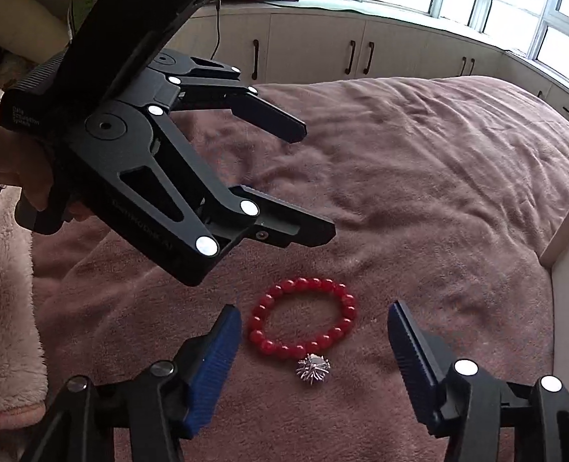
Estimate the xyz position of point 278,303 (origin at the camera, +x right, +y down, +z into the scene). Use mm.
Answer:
(-4, 50, 210)

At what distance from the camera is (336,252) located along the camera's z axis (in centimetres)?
23.9

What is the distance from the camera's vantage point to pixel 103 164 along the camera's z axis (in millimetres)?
89

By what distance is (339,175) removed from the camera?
0.978ft

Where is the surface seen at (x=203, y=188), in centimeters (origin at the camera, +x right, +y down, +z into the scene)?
(-3.0, -1.6, 11.2)

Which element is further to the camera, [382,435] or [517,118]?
[517,118]

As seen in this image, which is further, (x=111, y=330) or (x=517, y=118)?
(x=517, y=118)

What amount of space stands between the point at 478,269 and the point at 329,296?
0.441ft

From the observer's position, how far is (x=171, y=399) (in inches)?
2.69

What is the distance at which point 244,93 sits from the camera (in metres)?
0.189

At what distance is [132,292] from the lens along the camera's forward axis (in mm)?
204

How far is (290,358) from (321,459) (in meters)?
0.068

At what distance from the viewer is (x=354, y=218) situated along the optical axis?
0.866 ft

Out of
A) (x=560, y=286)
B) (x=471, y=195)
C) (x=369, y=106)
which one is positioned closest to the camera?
(x=560, y=286)

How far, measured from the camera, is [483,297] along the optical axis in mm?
204

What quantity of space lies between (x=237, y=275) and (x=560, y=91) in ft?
5.849

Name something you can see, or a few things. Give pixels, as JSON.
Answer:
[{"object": "red bead bracelet", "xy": [302, 319]}]

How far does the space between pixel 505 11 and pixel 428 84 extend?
217.6 cm
